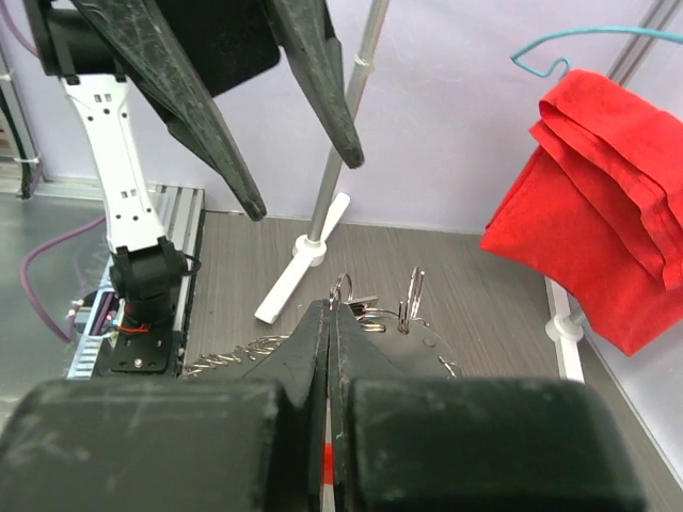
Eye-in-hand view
the point at <541, 143> depth value = 58 centimetres
the point at <613, 297> distance from lens = 61 centimetres
est. distance the point at <149, 173> to the point at <116, 254> = 37 centimetres
the point at <407, 288> camera depth = 76 centimetres
estimated depth of the point at <619, 160> = 53 centimetres
Distance (the point at <613, 297>, the point at <320, 214>) = 46 centimetres
the point at <407, 288> to the point at <619, 160> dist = 38 centimetres
